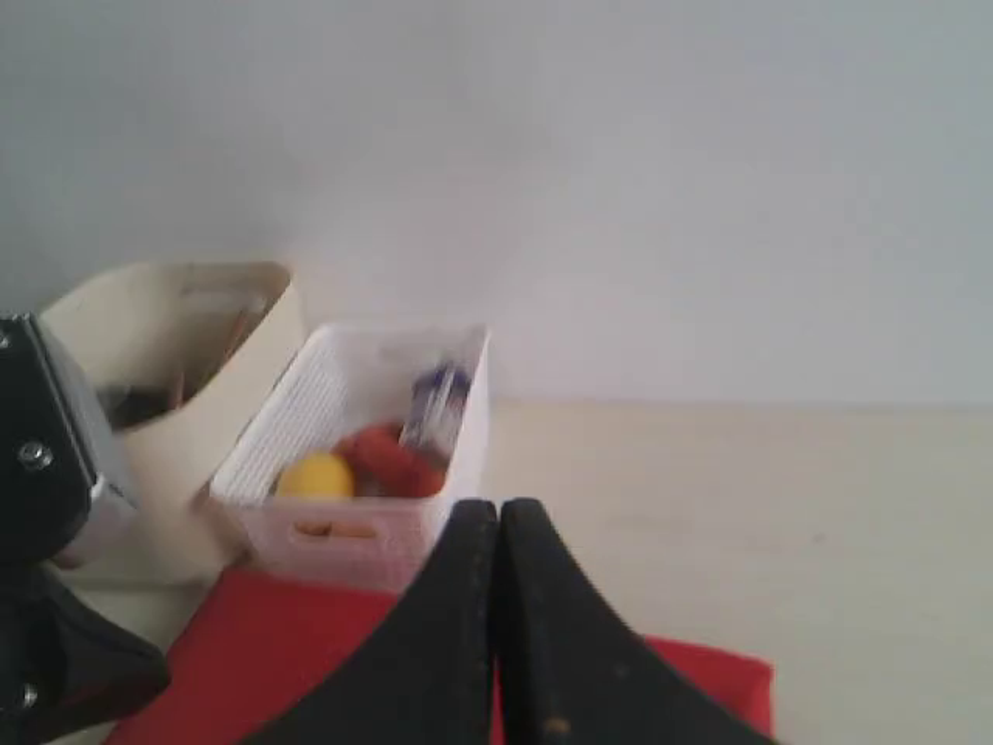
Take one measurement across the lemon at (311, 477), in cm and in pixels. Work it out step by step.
Actual span ≈ 4.9 cm
Edge pixels: (280, 477), (352, 477)
Span in pixels = 352 - 280 = 72 px
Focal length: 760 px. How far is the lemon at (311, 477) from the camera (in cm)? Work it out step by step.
Distance from the camera = focal length · actual span / span in pixels = 760 · 4.9 / 72 = 51.7 cm
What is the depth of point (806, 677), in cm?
41.2
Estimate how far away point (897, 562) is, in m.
0.474
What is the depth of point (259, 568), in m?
0.510
